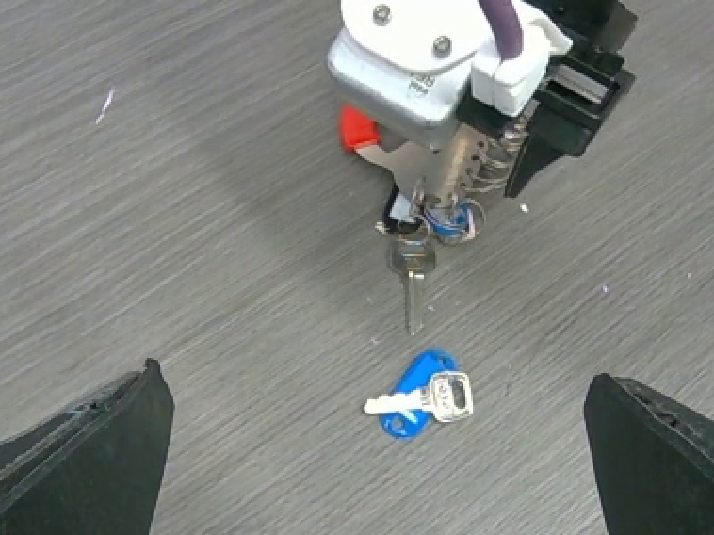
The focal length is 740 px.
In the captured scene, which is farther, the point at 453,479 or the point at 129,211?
the point at 129,211

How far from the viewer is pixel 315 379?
0.362 meters

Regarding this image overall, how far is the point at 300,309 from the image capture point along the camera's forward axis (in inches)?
14.84

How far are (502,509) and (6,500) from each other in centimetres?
28.9

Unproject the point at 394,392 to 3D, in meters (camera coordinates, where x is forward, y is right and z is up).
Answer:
(0.358, 0.019, -0.061)

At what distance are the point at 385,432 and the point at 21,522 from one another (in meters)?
0.274

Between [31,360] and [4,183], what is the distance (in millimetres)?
101

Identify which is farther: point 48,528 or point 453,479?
point 453,479

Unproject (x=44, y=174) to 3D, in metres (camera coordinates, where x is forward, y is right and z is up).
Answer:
(0.404, -0.166, 0.049)

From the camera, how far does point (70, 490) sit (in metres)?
0.103

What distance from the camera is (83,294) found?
14.85 inches

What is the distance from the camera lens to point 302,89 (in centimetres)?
43.2

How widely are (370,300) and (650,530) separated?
27.2 cm

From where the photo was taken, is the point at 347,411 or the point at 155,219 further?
the point at 155,219

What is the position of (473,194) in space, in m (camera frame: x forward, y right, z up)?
(0.407, 0.065, 0.039)

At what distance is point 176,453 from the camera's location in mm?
346

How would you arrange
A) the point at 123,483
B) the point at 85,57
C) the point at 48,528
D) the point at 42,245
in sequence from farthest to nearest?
the point at 85,57 → the point at 42,245 → the point at 123,483 → the point at 48,528

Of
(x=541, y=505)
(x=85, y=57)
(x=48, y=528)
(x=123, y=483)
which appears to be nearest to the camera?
(x=48, y=528)

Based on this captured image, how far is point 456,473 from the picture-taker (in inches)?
13.61

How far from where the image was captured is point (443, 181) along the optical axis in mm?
401

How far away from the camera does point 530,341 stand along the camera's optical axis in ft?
1.225

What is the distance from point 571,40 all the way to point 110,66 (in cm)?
28.3

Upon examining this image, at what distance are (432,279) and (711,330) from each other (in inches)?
5.92
